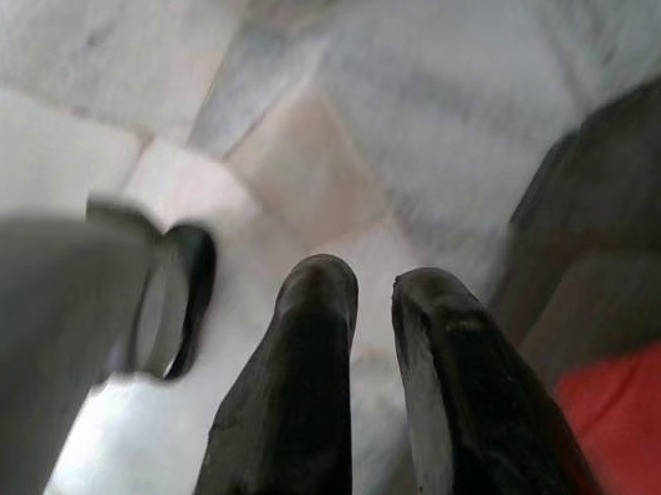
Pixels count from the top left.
How far away does pixel [15, 113] sit from the point where this was shot?
580 millimeters.
how far away is pixel [328, 185] from the camera in this shot
628 millimeters.
Pixel [91, 468] nearer to the lens than pixel [615, 396]? Write 1 for yes and 0 for no.
0
Say how far pixel [15, 113] is from pixel [91, 468].
433 millimeters.
distance from pixel [615, 396] to pixel [98, 152]?
572 millimeters.
Give me the range from the camera to pixel [98, 152].
593 millimeters.
